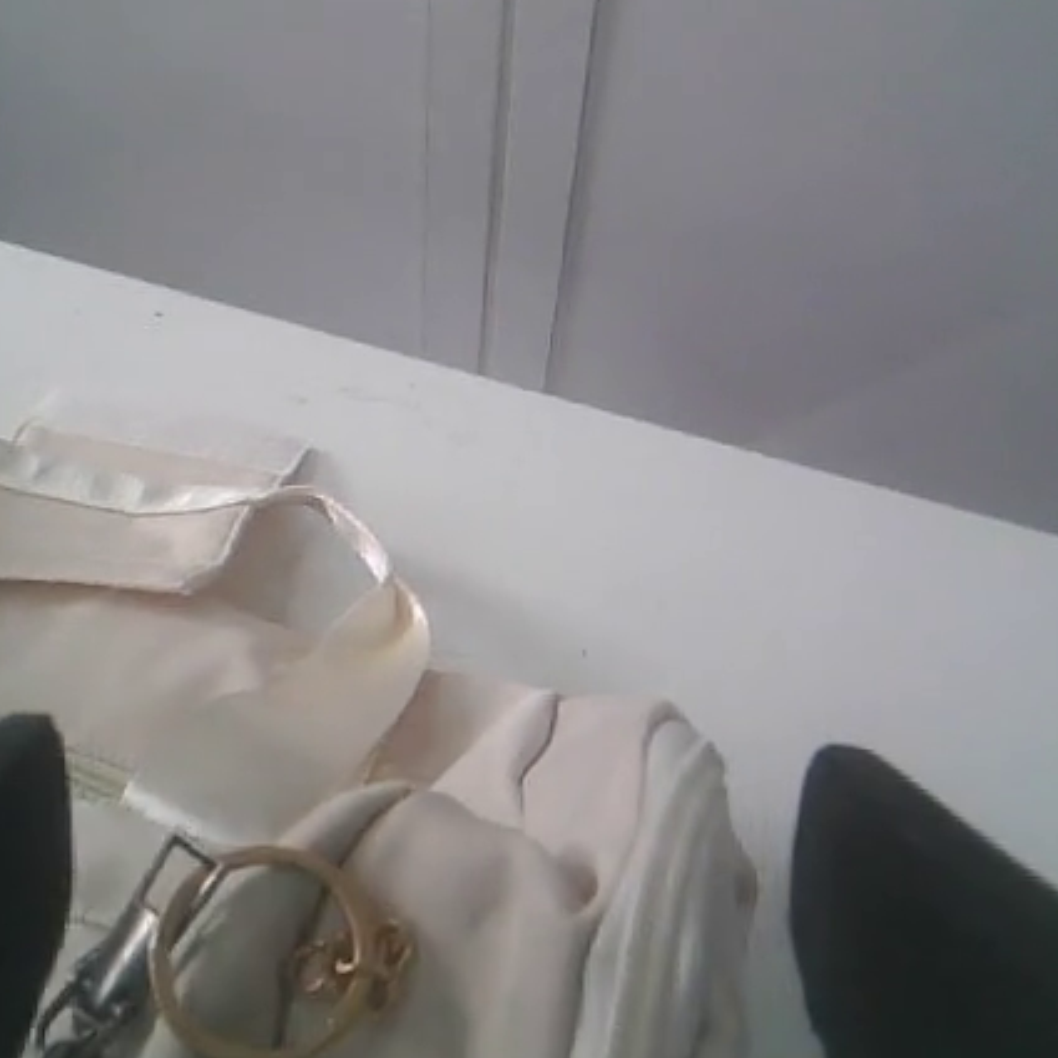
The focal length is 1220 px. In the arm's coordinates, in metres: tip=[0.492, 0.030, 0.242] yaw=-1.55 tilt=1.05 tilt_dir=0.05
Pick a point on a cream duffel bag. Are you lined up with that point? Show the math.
Cream duffel bag: at (489, 880)
Where the gripper would land if lowered straight down: (452, 1031)
Error right in the picture ~ 0.005 m
Error up in the picture ~ 0.019 m
Picture right, in the arm's axes = (cos(yaw), sin(yaw)) = (cos(-1.55), sin(-1.55)) = (0.021, -1.000)
Picture up, in the arm's axes = (-sin(yaw), cos(yaw)) = (1.000, 0.021)
Move = error right * picture right + error up * picture up = 0.005 * (0.021, -1.000) + 0.019 * (1.000, 0.021) = (0.019, -0.005) m
Target = tip + move = (0.492, 0.030) + (0.019, -0.005) = (0.511, 0.025) m
Distance to move = sqrt(0.019**2 + (-0.005)**2) = 0.01965 m
Lined up (within 0.02 m)? 0.01965 < 0.02, so yes
